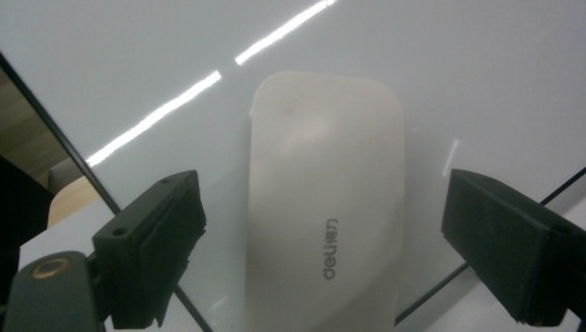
The picture puts the spot at pixel (x=408, y=119) at a depth of 14.1 centimetres.
The z-distance from the camera to the eraser at (x=325, y=201) is 11.5 centimetres.
From where the picture was taken, the spot at pixel (x=317, y=296) is about 11.3 centimetres away.
